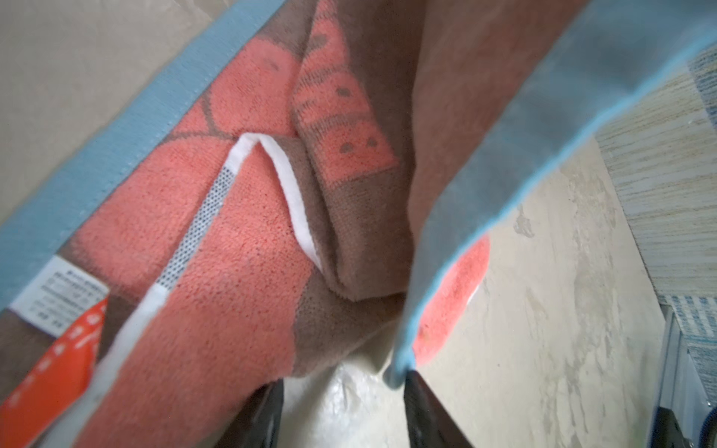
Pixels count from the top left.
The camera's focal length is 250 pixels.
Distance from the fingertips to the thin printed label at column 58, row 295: 9 cm.
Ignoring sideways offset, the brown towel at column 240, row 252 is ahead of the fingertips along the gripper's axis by 2 cm.
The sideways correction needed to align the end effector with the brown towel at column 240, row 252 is 4 cm left.
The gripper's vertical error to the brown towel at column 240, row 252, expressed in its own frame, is 3 cm up.
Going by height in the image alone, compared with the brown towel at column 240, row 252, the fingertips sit lower.
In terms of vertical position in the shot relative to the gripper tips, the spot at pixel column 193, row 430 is further down.
